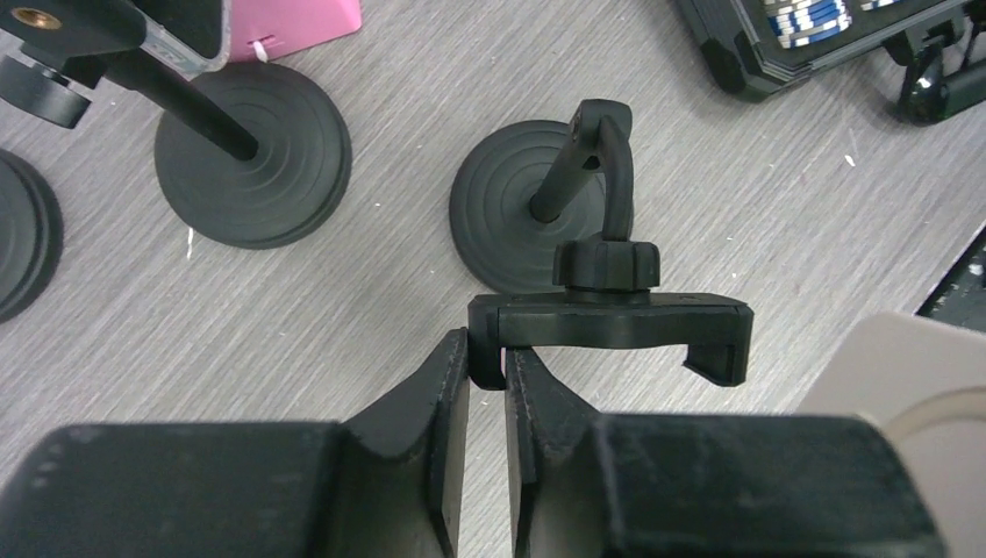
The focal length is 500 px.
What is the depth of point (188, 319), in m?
0.299
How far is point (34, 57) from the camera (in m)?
0.157
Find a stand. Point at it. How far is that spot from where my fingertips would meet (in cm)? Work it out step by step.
Where the fingertips would meet: at (482, 342), depth ≈ 14.9 cm
Stand: at (29, 204), depth ≈ 28.2 cm
Ahead = object depth − fingertip depth = 28.2 − 14.9 = 13.3 cm
Right of the fingertips ≈ -26.0 cm
Down from the fingertips ≈ -6.2 cm
Distance = √(ahead² + right² + down²) = √(13.3² + (-26.0)² + (-6.2)²) = 29.9 cm
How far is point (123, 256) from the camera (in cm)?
29.9
